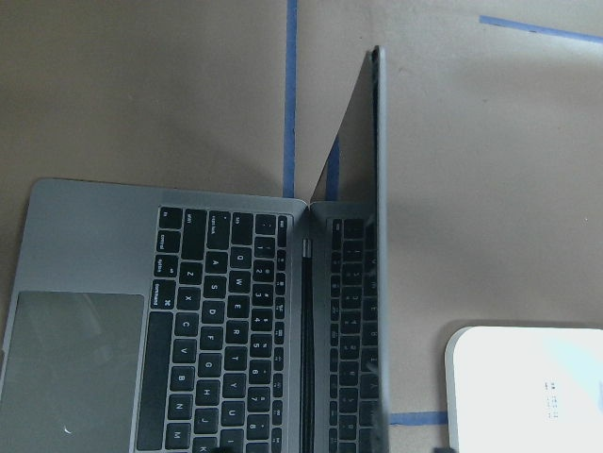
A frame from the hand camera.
**So how far away from us is the surface at (474, 124) in this picture, in mm?**
440 mm

**Give me the direct distance from the surface at (246, 439) to the surface at (239, 314). In mm, please.**
89 mm

**So how far away from us is the surface at (23, 154) in this picture, in mm?**
340 mm

